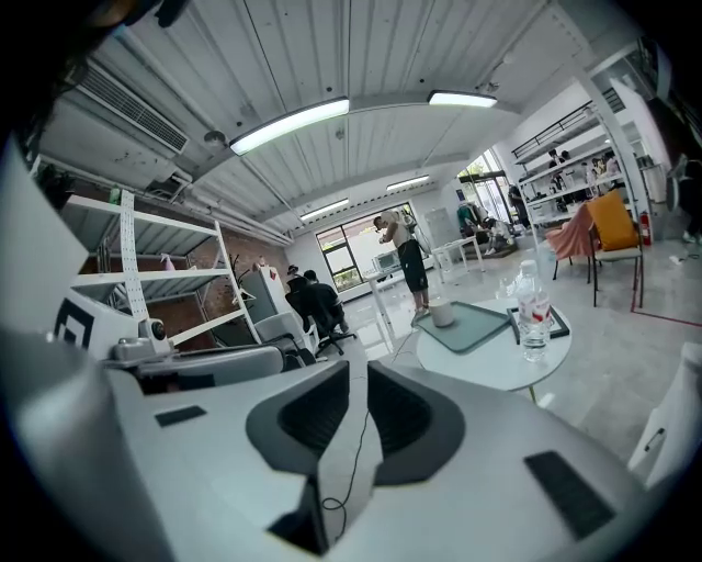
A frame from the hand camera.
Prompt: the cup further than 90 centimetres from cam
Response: Nope

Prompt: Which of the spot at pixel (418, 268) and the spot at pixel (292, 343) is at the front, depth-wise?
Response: The spot at pixel (292, 343)

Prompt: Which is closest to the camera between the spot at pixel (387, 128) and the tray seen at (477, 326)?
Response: The tray seen at (477, 326)

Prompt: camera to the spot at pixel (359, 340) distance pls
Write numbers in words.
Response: Two hundred thirty-three centimetres

